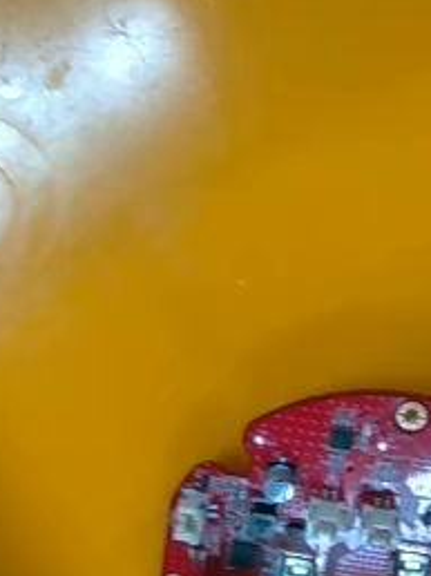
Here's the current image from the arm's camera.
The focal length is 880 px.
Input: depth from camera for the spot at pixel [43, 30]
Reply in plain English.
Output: In camera coordinates, the spot at pixel [43, 30] has a depth of 18.6 centimetres.
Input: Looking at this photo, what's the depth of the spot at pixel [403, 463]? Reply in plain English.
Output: The depth of the spot at pixel [403, 463] is 17.7 centimetres.
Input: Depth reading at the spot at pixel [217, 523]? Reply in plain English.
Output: Relative to the camera, the spot at pixel [217, 523] sits at a depth of 18.5 centimetres.
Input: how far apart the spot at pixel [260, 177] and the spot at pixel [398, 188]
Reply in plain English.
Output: As the crow flies, the spot at pixel [260, 177] to the spot at pixel [398, 188] is 2.9 centimetres.
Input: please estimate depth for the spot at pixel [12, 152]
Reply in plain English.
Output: From where the picture was taken, the spot at pixel [12, 152] is about 19.0 centimetres away.
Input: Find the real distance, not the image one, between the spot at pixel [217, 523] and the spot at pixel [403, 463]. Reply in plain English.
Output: Straight-line distance, the spot at pixel [217, 523] to the spot at pixel [403, 463]: 4.1 centimetres.
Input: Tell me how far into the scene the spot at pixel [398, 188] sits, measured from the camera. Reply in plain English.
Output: The spot at pixel [398, 188] is at a depth of 18.3 centimetres.
